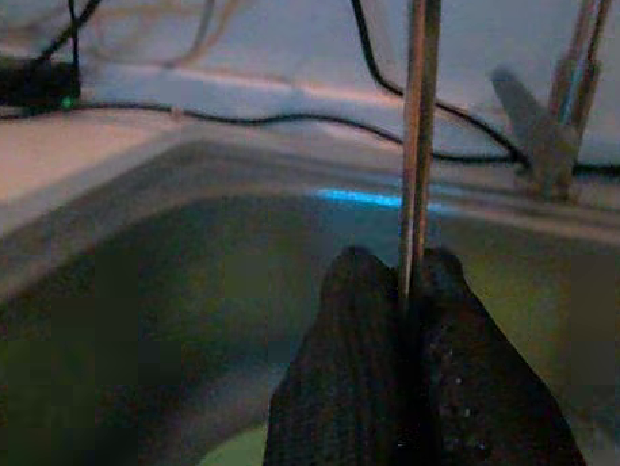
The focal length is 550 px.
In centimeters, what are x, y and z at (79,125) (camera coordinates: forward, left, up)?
(44.0, 18.1, 8.5)

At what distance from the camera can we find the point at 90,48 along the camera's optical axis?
47.9 cm

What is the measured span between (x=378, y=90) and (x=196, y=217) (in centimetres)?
17.5

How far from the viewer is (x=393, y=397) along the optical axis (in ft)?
0.20

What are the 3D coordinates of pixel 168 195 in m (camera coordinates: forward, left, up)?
(0.340, 0.086, 0.023)

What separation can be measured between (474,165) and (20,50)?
40.1 centimetres

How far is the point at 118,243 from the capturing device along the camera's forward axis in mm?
302

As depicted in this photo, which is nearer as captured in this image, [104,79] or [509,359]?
[509,359]

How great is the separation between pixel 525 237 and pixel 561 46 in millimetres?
137

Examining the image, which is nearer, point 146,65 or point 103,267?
point 103,267

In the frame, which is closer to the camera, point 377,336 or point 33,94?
point 377,336

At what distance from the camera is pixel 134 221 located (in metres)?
0.31

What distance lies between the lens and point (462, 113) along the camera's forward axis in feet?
1.26

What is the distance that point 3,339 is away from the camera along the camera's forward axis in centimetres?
24.2

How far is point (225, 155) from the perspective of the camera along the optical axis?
39.4 cm

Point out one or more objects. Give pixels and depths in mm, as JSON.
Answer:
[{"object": "chrome tap stem", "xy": [594, 37], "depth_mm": 313}]

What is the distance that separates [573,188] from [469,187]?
0.246 ft

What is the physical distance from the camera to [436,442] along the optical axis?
0.06 m
